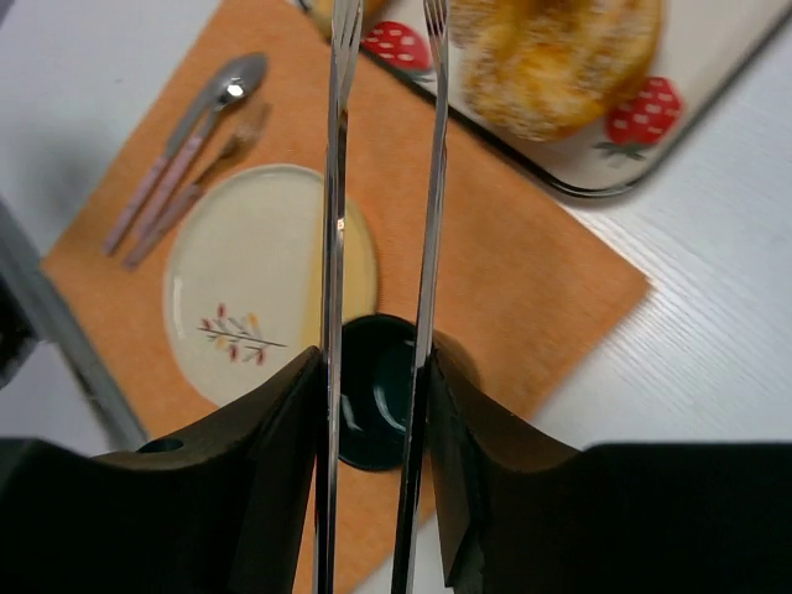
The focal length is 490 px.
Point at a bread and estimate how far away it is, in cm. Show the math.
Pixel: (548, 64)
Endpoints: (462, 70), (647, 70)
Apparent size = 647 - 462 = 185 px
Actual size ≈ 10.2 cm
Depth = focal length × actual size / apparent size = 490 × 10.2 / 185 = 27.0 cm
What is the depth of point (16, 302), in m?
0.544
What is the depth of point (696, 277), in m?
0.301
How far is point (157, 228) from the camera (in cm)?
46.0
